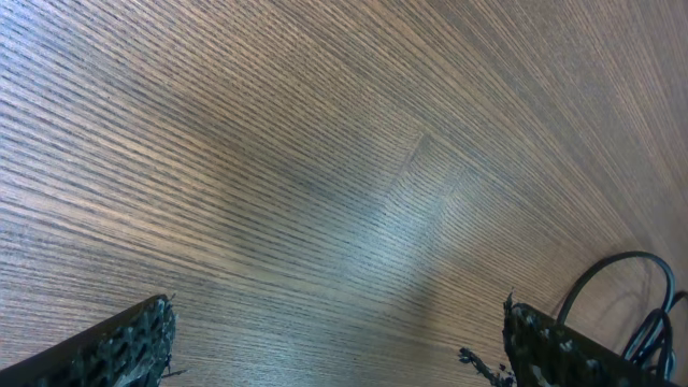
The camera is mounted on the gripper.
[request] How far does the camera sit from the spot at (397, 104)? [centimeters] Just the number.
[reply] 15.8
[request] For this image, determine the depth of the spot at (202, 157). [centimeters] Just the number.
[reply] 12.5
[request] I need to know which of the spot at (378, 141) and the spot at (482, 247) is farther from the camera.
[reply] spot at (482, 247)
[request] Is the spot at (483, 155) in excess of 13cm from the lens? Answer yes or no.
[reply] yes
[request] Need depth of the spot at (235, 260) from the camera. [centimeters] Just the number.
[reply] 14.2
